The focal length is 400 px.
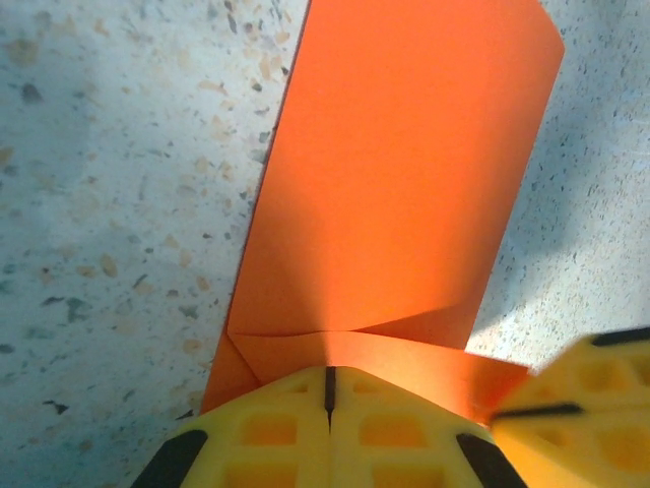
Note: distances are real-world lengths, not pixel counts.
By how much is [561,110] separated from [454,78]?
2.76 inches

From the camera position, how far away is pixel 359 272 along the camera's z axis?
93 mm

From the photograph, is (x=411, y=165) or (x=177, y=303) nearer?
(x=177, y=303)

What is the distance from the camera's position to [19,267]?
5.1 cm

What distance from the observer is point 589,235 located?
200mm

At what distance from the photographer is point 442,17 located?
9.0 centimetres

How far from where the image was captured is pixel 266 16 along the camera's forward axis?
0.064 meters

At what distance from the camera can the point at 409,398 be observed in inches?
2.93

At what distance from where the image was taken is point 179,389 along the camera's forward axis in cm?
7.0

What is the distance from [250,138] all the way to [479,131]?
73 millimetres

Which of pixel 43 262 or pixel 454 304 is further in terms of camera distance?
pixel 454 304

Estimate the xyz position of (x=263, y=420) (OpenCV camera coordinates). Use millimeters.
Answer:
(-11, 32, 71)

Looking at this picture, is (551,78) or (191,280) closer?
(191,280)

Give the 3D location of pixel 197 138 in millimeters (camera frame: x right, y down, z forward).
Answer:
(-20, -16, 62)

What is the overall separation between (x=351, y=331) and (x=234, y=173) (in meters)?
0.050

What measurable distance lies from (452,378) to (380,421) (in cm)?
7.3

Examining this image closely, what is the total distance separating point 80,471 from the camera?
2.46 inches
